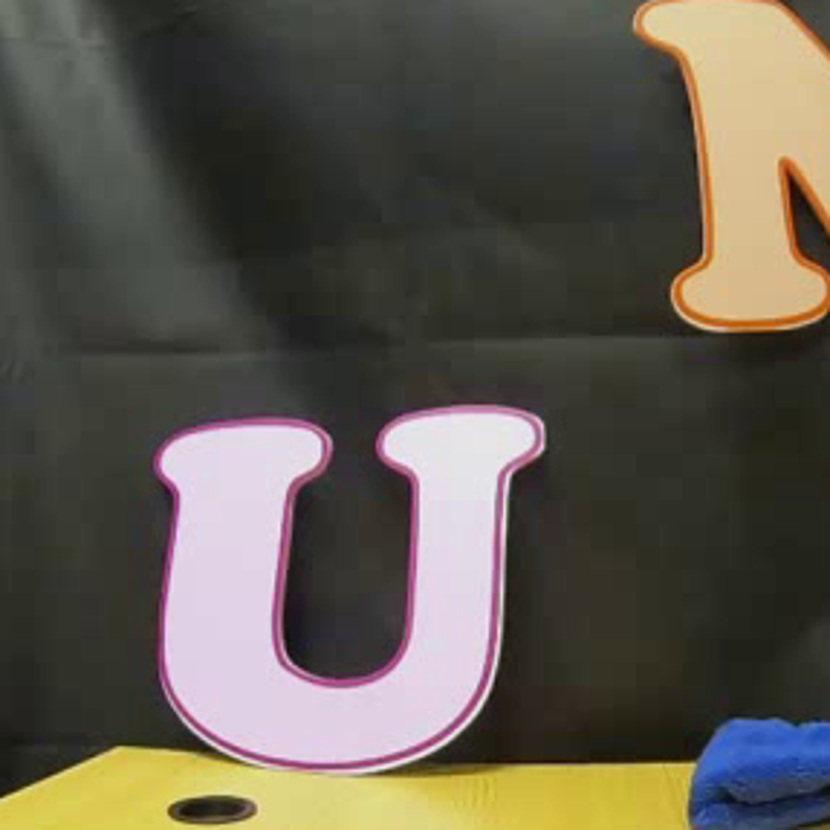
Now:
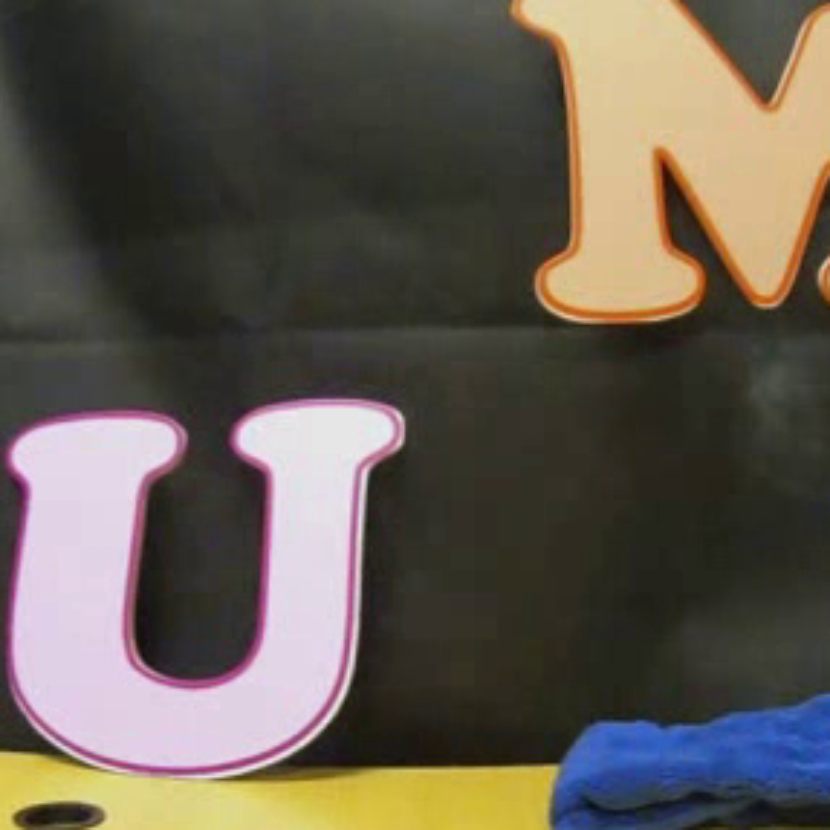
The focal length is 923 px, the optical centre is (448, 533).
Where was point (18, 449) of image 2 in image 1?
[166, 457]
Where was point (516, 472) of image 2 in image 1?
[653, 478]
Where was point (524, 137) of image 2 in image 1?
[651, 149]
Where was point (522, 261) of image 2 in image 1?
[655, 272]
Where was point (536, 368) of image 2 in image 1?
[671, 376]
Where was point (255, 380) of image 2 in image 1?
[398, 389]
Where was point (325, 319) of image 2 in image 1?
[464, 329]
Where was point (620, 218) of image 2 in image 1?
[749, 228]
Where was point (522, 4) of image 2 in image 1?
[641, 18]
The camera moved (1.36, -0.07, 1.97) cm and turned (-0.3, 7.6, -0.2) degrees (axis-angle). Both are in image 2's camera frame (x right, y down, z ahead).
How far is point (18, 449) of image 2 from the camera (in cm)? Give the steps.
Match in image 1: (166, 457)
Lens distortion: too large to triangulate
Depth: about 59.1 cm
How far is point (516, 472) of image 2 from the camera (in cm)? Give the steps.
Match in image 1: (653, 478)
Lens distortion: too large to triangulate
Depth: about 63.3 cm
